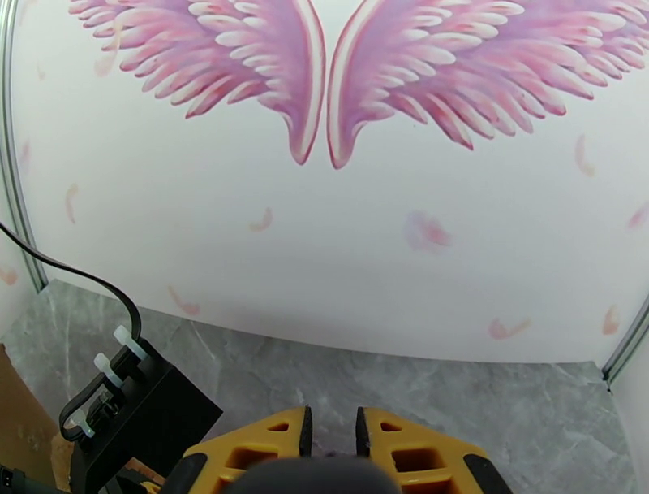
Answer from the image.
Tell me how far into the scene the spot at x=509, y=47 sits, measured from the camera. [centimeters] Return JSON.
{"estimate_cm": 27.4}
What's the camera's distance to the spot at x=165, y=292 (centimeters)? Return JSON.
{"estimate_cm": 48.3}
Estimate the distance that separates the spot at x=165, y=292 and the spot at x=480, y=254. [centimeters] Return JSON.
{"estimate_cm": 45.7}
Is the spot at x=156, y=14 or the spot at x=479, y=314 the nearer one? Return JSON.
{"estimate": "spot at x=156, y=14"}
